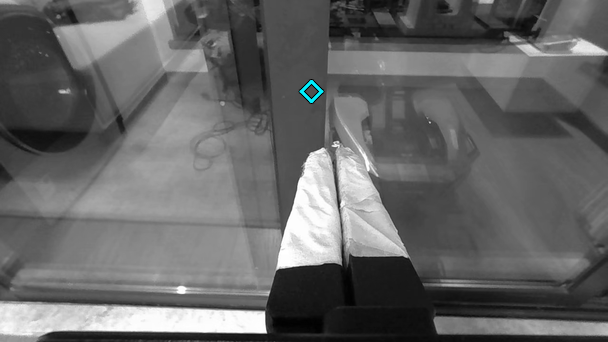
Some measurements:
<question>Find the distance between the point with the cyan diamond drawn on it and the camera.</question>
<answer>31.0 centimetres.</answer>
